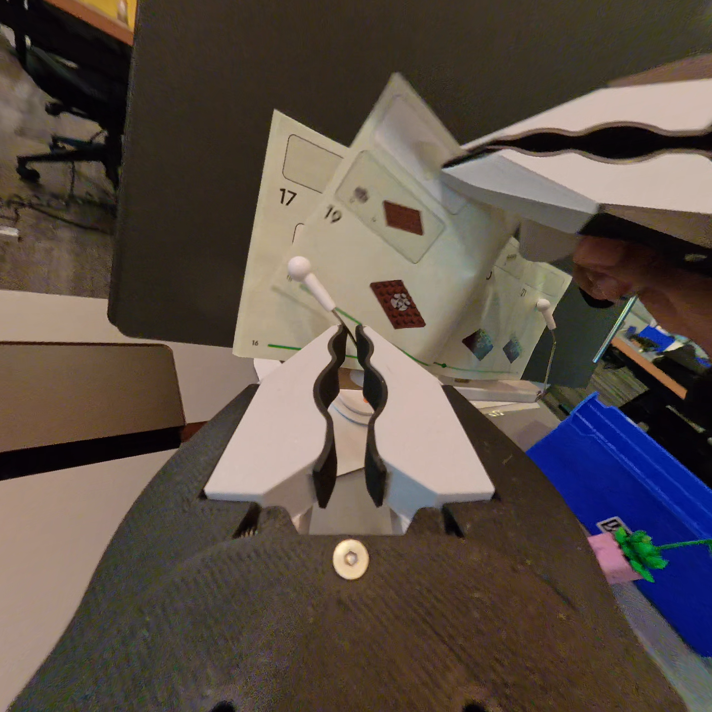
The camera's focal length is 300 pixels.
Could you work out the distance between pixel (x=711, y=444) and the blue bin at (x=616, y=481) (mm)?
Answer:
about 1866 mm
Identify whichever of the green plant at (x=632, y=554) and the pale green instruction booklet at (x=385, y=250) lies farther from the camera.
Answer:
the green plant
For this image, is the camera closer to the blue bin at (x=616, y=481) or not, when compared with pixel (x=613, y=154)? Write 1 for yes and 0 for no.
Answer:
0
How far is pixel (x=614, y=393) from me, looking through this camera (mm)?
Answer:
about 3240 mm
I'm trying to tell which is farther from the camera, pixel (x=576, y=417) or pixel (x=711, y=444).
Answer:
pixel (x=711, y=444)
